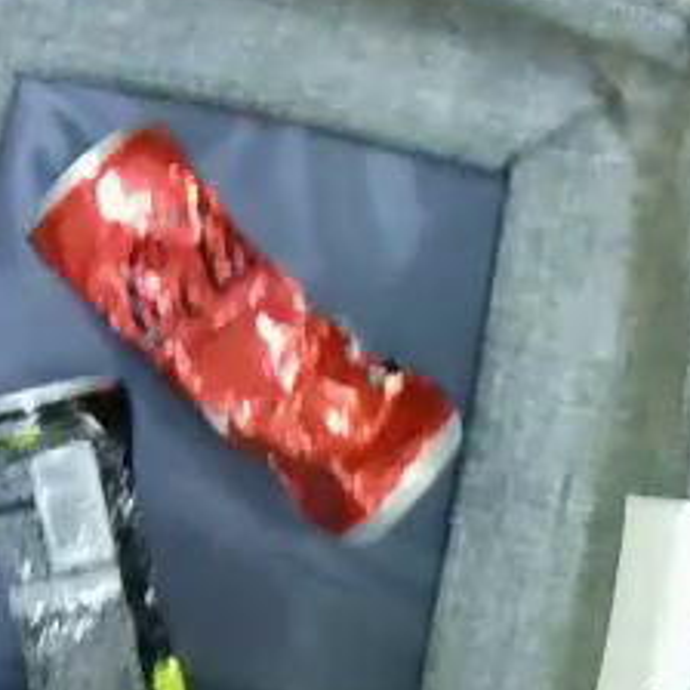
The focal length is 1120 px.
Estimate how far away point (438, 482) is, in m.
0.338
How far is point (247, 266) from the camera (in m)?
0.292
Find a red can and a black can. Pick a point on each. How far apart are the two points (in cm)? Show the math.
Red can: at (247, 328), depth ≈ 29.4 cm
Black can: at (72, 589), depth ≈ 28.5 cm
Offset in the image plane ≈ 8.2 cm
Depth offset = 29.4 - 28.5 = 0.9 cm
Total distance = √(offset in the image plane² + depth offset²) = √(8.2² + 0.9²) = 8.2 cm
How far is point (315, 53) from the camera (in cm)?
30.6
